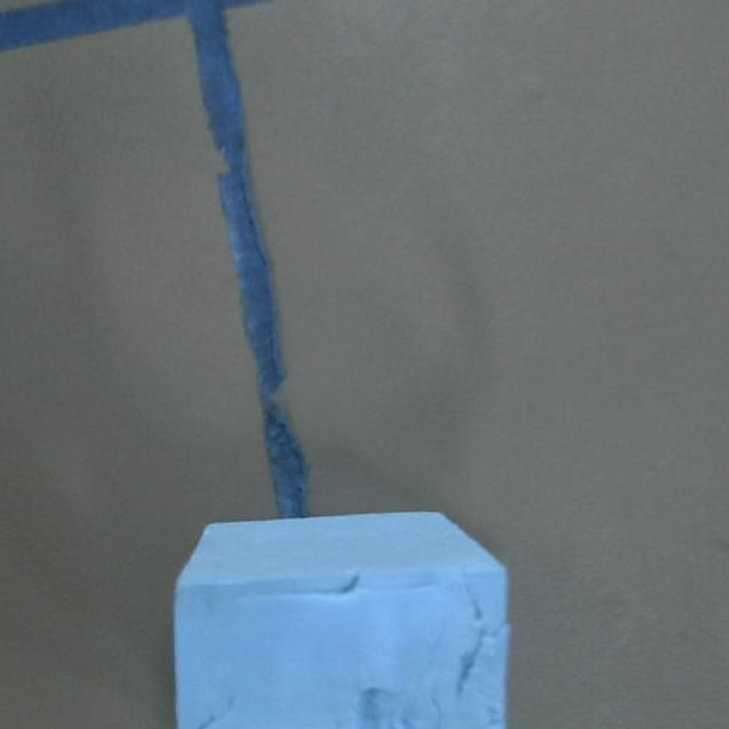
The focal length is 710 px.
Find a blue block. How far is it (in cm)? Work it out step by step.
Position in the image: (328, 621)
Endpoints: (175, 621), (504, 621)
Size in pixels = 504 - 175 = 329 px
Physical size ~ 5.7 cm
Depth = focal length * physical size / size in pixels = 710 * 5.7 / 329 = 12.3 cm
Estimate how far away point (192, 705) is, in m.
0.12
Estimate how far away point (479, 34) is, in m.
0.19
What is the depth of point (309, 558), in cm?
13.4
